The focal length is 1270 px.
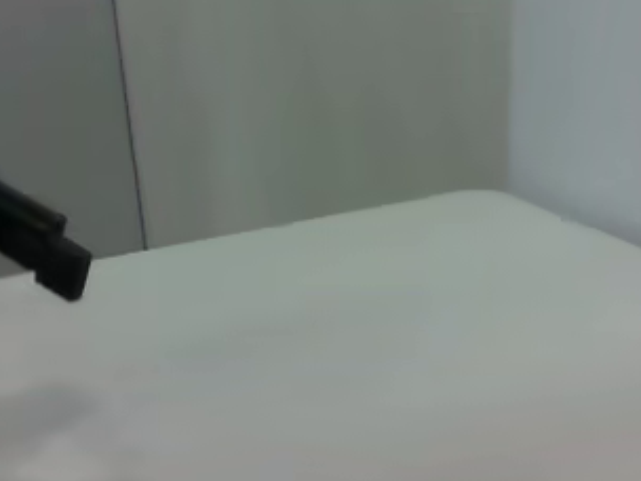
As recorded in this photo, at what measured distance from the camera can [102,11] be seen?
1.733 meters

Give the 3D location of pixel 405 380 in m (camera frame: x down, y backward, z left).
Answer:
(0.070, -0.640, -0.043)

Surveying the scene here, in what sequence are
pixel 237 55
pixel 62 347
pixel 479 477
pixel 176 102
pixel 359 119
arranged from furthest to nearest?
pixel 176 102 → pixel 237 55 → pixel 359 119 → pixel 62 347 → pixel 479 477

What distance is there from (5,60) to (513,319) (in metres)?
1.215

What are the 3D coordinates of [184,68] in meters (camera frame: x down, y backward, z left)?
(-0.219, -1.615, 0.173)

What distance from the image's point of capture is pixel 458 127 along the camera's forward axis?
1038 millimetres

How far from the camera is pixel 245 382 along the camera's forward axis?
2.120ft

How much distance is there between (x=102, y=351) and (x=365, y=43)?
1.794 feet

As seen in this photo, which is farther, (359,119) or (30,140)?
(30,140)

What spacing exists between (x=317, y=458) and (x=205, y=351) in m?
0.138

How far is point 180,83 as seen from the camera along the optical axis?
64.69 inches

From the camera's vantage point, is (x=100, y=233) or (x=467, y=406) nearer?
(x=467, y=406)

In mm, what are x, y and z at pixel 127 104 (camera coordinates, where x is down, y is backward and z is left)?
(-194, -1808, 275)

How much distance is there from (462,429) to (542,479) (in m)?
0.055

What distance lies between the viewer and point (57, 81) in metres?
1.783

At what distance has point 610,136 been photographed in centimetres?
85.8

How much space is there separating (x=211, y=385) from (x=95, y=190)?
126.1 cm

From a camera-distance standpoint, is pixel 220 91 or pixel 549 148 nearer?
pixel 549 148

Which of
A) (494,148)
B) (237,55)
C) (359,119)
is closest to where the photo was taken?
(494,148)

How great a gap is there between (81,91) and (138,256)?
1.003m

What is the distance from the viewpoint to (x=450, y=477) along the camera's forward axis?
54.6 cm

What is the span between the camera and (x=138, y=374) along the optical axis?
2.178 feet

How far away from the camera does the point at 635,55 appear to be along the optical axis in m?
0.823
